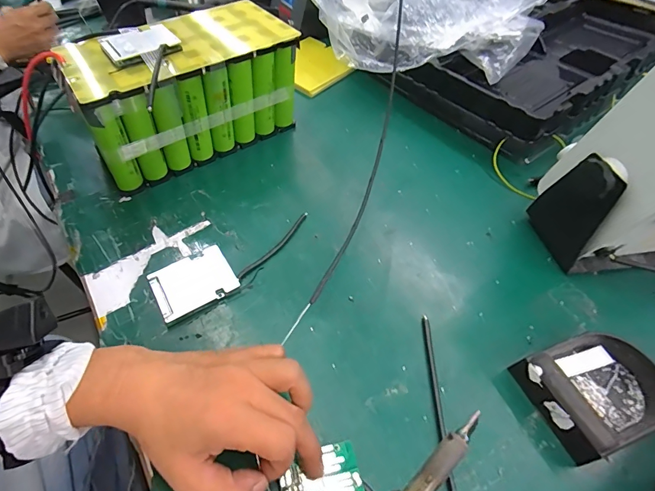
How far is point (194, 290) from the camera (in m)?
0.386
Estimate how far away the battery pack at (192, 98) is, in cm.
51.1
